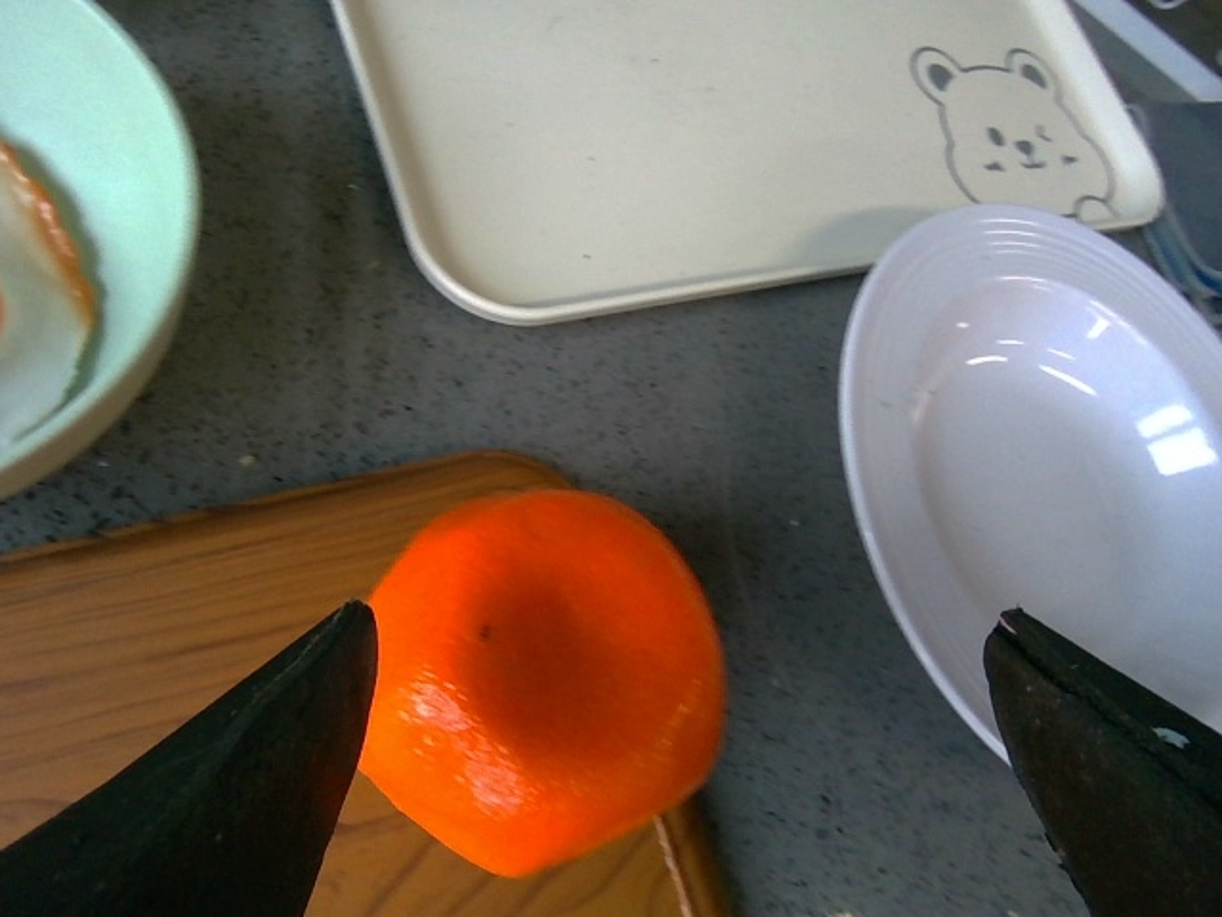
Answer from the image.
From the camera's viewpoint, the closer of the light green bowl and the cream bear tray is the light green bowl.
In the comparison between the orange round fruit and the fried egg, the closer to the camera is the orange round fruit.
